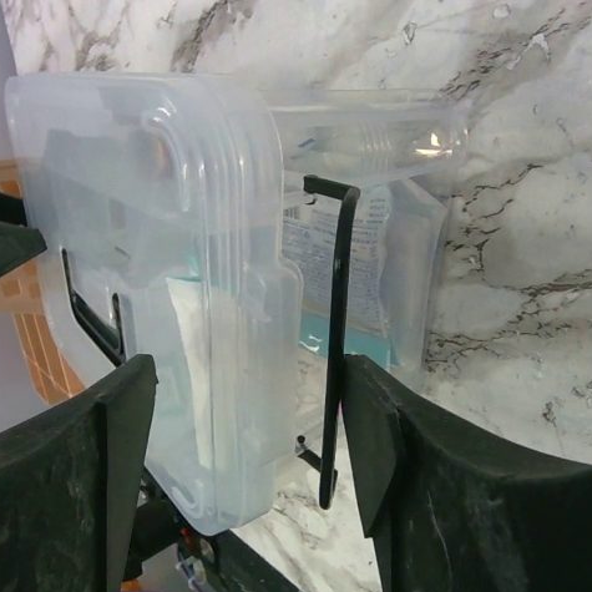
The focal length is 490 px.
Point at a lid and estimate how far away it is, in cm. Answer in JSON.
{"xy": [152, 171], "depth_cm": 15.4}
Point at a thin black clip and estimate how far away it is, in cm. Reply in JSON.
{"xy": [338, 377], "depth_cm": 14.7}
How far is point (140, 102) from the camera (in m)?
0.150
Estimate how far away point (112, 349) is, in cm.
22.3
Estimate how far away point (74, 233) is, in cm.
23.3
